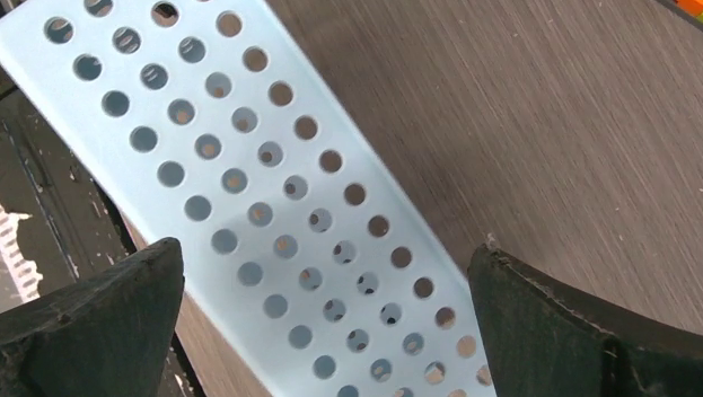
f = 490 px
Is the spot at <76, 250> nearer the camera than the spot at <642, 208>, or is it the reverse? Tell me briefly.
Going with the spot at <642, 208>.
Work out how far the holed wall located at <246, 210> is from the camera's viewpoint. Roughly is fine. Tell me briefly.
Maybe 16 centimeters.
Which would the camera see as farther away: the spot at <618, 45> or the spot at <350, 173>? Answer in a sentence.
The spot at <618, 45> lies farther out.
